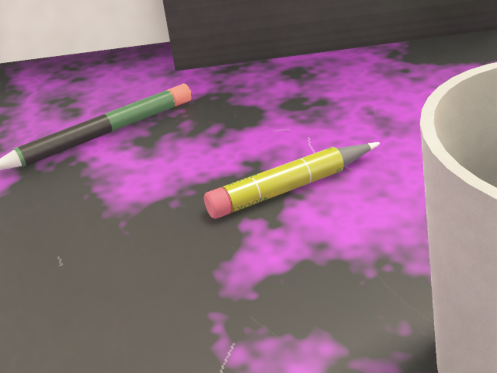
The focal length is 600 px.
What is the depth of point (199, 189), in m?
0.28
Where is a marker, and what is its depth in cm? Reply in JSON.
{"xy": [282, 179], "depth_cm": 26.5}
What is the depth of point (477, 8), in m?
0.39
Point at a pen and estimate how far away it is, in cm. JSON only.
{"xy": [95, 127], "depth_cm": 32.3}
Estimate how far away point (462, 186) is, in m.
0.12
